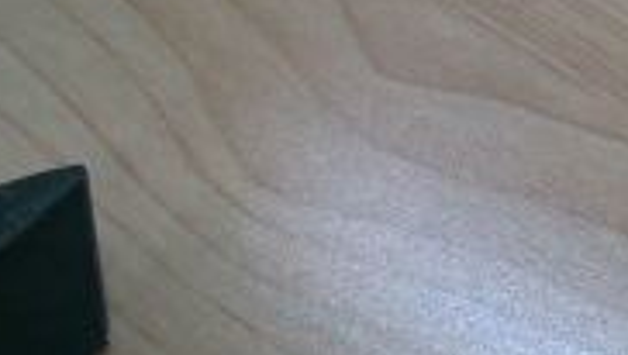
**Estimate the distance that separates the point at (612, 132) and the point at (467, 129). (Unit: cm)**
Close to 2.1 cm.

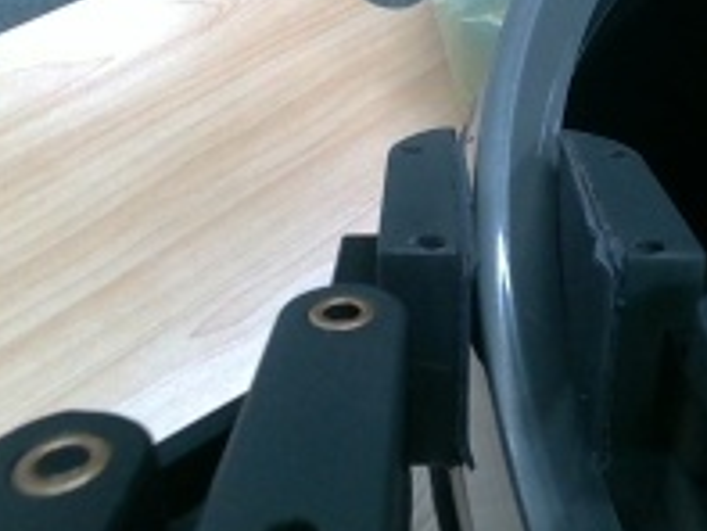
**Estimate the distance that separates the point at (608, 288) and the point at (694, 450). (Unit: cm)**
Close to 1.8 cm.

